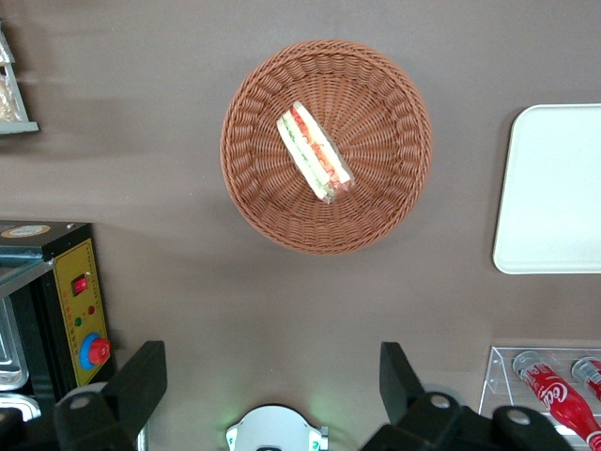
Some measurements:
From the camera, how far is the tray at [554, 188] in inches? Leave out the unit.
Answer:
22.2
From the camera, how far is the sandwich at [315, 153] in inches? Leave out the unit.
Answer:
18.3
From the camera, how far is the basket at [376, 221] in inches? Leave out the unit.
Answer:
21.7
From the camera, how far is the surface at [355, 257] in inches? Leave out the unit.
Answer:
24.1
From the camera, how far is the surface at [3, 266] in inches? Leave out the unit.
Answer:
18.9
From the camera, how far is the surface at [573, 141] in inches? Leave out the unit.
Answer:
21.4
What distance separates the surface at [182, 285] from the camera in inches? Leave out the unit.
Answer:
25.0
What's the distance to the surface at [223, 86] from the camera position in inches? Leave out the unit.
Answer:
21.1
